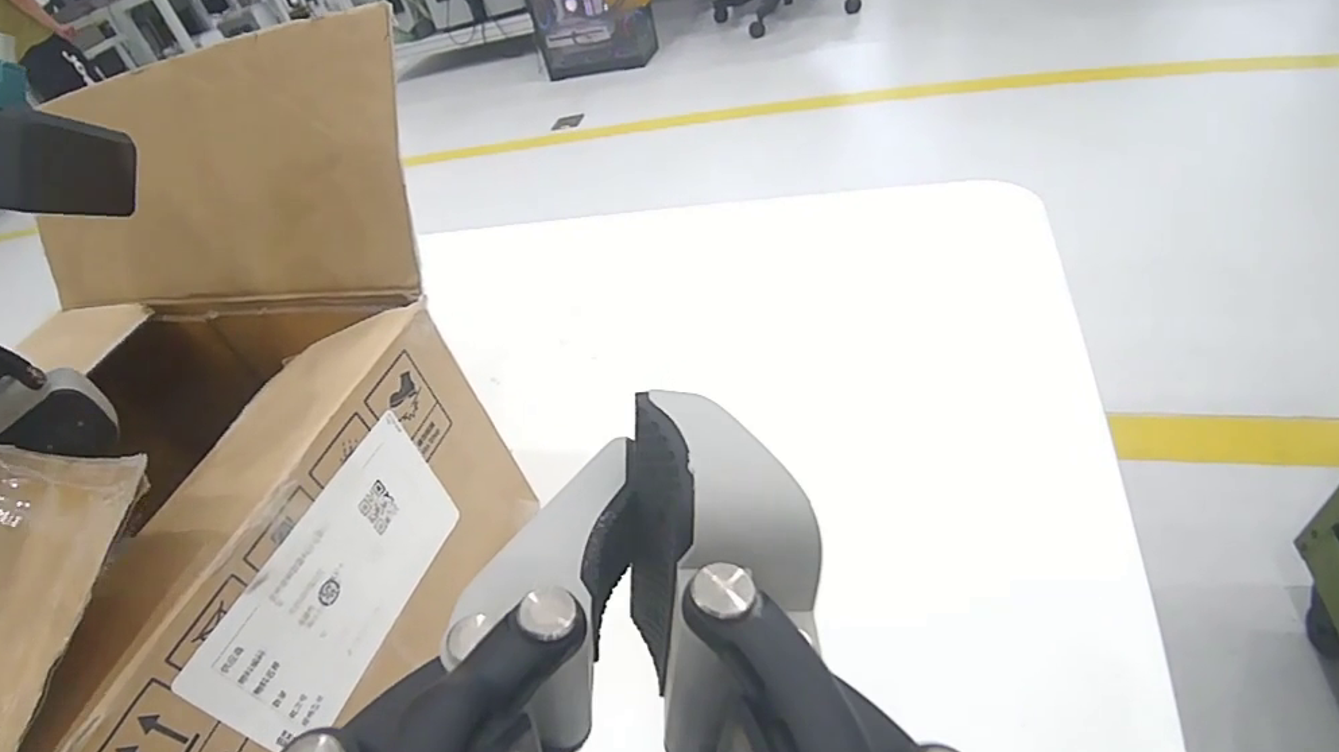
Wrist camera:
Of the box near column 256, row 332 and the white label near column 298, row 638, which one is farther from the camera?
The box is deeper.
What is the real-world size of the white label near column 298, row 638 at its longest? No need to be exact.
About 12 centimetres.
